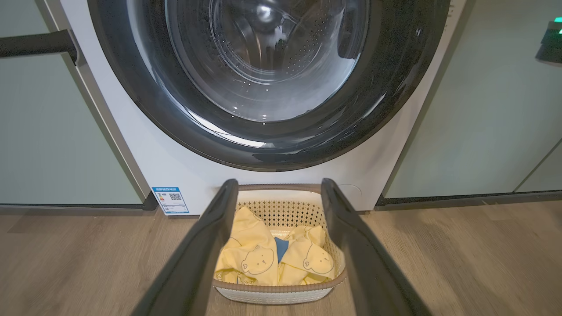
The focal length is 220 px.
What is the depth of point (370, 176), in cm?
53.6
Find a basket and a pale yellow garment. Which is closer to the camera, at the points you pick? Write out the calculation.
Basket: pixel (286, 204), depth: about 56.5 cm
Pale yellow garment: pixel (307, 262), depth: about 44.6 cm
Compare the depths: 44.6 < 56.5
Closer: pale yellow garment
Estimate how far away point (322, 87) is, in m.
0.376
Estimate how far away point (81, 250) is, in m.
0.575
